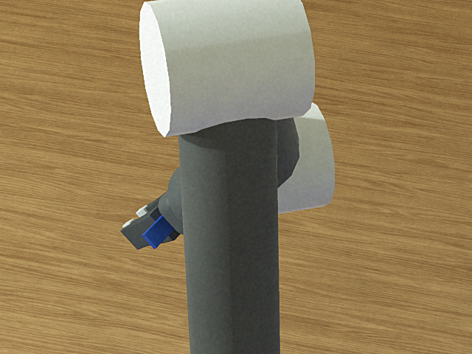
The spot at pixel (375, 82) or the spot at pixel (152, 74), which one's closer?
Answer:
spot at pixel (152, 74)
Give me the depth of the spot at pixel (370, 317). In cm, please.
Answer:
223
What's the length of the vector from the spot at pixel (114, 172) to the spot at pixel (266, 85)? In cm, please.
Answer:
178
